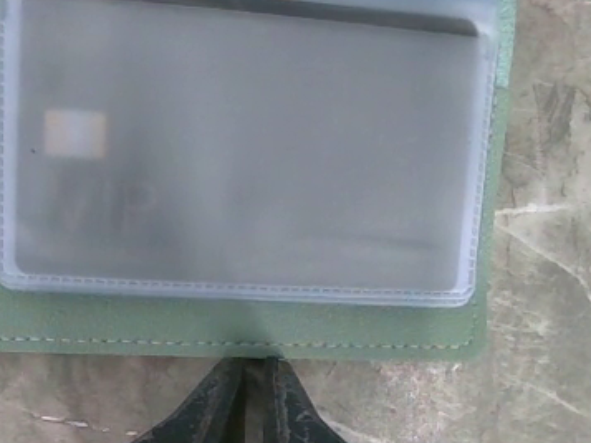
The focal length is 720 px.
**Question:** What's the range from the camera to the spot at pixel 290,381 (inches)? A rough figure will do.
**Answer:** 5 inches

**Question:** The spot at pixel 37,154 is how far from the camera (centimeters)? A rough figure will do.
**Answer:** 13 centimeters

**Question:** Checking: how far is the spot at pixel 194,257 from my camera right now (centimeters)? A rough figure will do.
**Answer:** 13 centimeters

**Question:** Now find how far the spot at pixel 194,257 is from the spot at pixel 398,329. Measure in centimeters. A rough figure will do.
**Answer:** 4 centimeters

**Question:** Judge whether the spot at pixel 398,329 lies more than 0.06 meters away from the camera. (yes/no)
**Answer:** yes

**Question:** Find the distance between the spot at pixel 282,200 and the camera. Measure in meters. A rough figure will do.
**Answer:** 0.13 meters

